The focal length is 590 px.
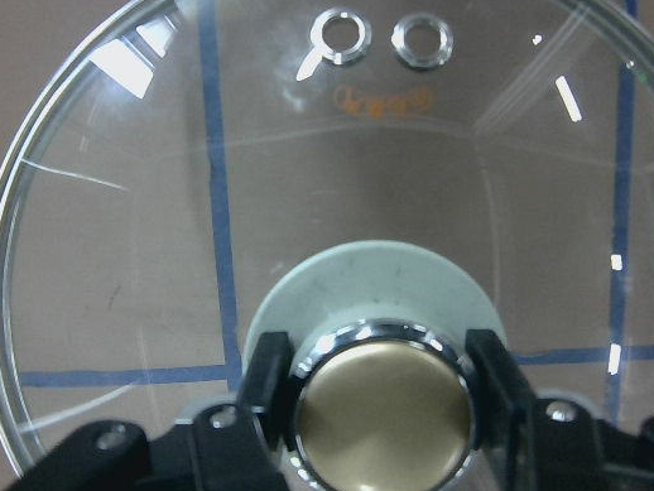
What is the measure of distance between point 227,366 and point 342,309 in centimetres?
24.5

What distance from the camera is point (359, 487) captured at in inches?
5.23

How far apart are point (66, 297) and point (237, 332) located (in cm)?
10.2

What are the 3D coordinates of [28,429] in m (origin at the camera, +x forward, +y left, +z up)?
(0.195, 0.097, -0.060)

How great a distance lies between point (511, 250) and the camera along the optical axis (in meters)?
0.356

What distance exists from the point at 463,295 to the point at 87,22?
0.304 m

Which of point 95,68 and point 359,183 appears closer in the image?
point 95,68

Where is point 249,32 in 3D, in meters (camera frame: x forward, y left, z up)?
(0.295, 0.039, 0.108)

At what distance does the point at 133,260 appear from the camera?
0.350 meters

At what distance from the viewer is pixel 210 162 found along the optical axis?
0.338 meters

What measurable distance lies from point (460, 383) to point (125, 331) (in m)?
0.274

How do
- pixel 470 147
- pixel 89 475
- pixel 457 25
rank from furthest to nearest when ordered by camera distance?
1. pixel 470 147
2. pixel 457 25
3. pixel 89 475

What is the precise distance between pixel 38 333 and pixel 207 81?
0.174 m

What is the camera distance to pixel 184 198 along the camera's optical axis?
0.346 meters

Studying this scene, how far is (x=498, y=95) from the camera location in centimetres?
31.7

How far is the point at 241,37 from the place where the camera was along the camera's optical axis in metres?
0.296

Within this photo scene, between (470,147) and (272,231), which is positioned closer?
(470,147)

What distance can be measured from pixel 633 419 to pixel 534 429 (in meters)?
0.328

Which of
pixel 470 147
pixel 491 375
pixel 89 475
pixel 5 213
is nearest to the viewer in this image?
pixel 89 475

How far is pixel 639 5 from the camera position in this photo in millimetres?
345

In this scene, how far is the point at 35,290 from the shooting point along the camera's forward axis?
33.7 cm

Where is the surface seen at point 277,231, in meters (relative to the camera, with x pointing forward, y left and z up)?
(0.355, 0.030, 0.008)
